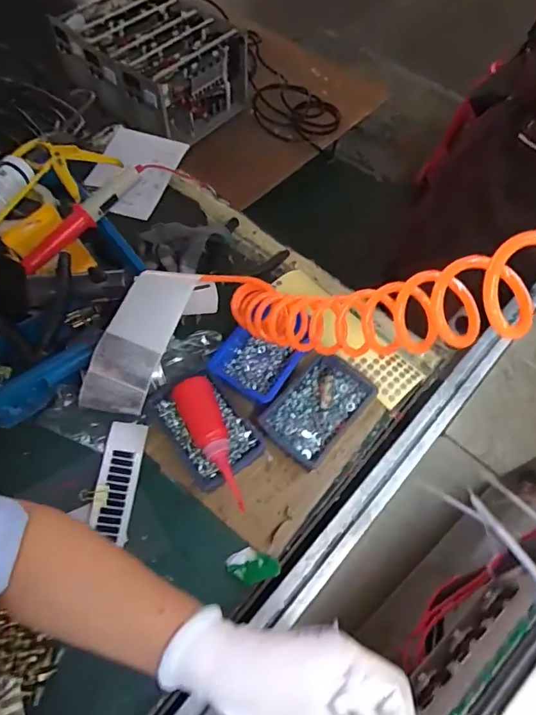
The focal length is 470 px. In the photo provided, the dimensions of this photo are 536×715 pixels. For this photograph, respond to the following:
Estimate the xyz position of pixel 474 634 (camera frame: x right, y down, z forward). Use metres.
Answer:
(0.175, 0.234, 0.401)

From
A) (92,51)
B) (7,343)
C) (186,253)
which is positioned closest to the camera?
(7,343)

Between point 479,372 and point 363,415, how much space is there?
0.714 feet

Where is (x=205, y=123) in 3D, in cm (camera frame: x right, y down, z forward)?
(-27.9, -104.5, 207.4)

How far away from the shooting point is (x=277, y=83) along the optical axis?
2.113 metres

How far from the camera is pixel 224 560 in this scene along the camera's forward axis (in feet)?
1.831

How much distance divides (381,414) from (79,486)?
1.322 feet

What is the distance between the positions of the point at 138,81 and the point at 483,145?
4.885 ft

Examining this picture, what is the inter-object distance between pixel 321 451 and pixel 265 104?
6.364 feet

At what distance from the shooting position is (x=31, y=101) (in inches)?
39.43

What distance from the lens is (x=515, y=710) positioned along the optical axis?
260 mm

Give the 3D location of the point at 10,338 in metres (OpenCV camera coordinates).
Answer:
(-0.354, -0.026, 0.649)

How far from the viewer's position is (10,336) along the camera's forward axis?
64.7 centimetres

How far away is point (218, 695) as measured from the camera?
0.939 ft

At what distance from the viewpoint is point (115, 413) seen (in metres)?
0.627

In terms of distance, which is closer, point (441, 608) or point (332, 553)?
point (441, 608)

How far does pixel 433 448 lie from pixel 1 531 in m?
0.526

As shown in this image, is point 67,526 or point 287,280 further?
point 287,280

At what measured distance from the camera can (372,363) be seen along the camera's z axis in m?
0.677

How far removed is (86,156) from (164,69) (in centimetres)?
121.8

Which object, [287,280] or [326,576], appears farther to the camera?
[287,280]

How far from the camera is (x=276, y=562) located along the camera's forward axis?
554 millimetres

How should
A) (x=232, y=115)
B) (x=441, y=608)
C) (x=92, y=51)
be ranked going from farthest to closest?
(x=232, y=115) > (x=92, y=51) > (x=441, y=608)
